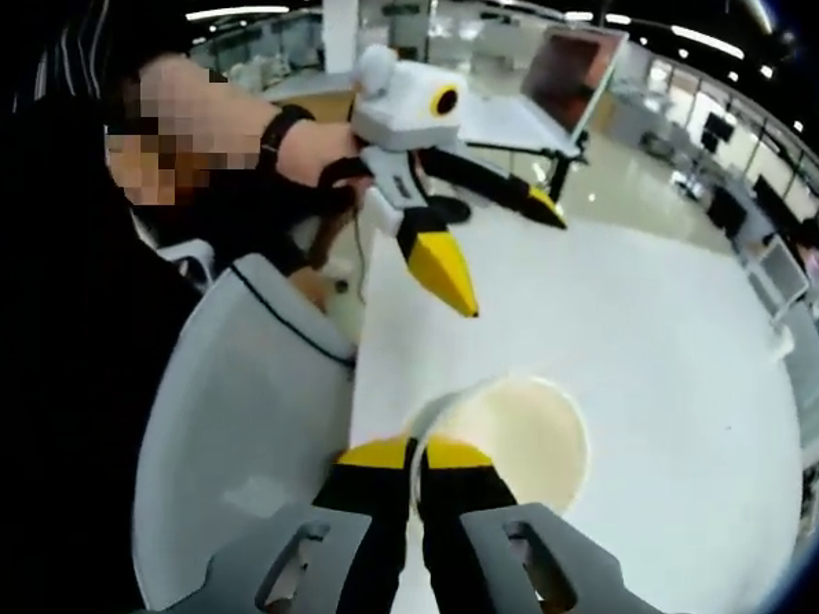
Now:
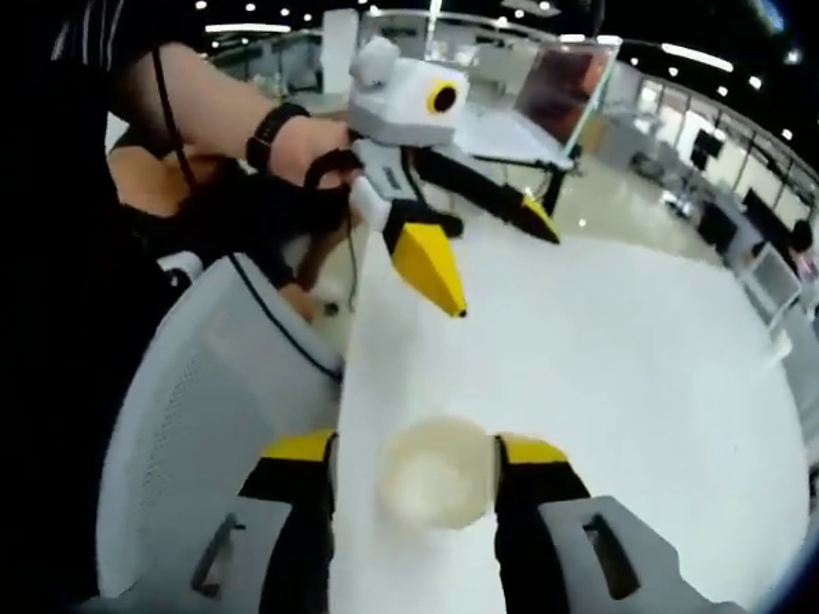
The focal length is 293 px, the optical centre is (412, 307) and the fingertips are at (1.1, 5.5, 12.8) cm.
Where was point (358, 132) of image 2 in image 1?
[365, 139]
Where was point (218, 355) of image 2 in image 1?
[237, 358]
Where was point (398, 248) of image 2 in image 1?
[412, 257]
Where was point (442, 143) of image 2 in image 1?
[447, 142]
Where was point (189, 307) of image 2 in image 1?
[206, 318]
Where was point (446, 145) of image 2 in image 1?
[451, 142]
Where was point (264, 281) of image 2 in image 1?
[275, 279]
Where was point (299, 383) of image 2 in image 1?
[313, 374]
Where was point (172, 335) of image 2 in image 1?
[192, 345]
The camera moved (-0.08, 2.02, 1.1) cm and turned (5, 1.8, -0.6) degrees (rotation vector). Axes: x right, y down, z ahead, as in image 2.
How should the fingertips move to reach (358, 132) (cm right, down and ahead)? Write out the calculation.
In image 1: (365, 139)
Lens distortion: too large to triangulate
Depth by eye: about 18.4 cm
Right of the camera: about -4.0 cm
Down from the camera: about -12.8 cm
Offset = (right, down, depth) - fingertips = (-4.0, -12.8, 18.4) - (1.1, 5.5, 12.8) = (-5.1, -18.3, 5.6) cm
Would closing now pinch that exact spot? no
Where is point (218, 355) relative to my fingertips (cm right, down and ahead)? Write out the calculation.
In image 1: (237, 358)
Lens distortion: noticeable, but triangulation still works here
With the camera's turn undone = (237, 358) rotated by (-5, -1.8, 0.6) degrees = (220, 384)
Shift in y = 384 - 355 = 29 px
Pixels from centre = 384 - 307 = 77 px
Depth = (focal length * move down - pixels from centre * move ahead) / shift = (293 * 2.02 - 77 * 1.1) / 29 = (591.86 - 84.7) / 29 = 507.16 / 29 = 17.5 cm
Right of the camera: about -14.0 cm
Down from the camera: about 3.5 cm
Offset = (right, down, depth) - fingertips = (-14.0, 3.5, 17.5) - (1.1, 5.5, 12.8) = (-15.1, -2.0, 4.7) cm
Would closing now pinch that exact spot? no
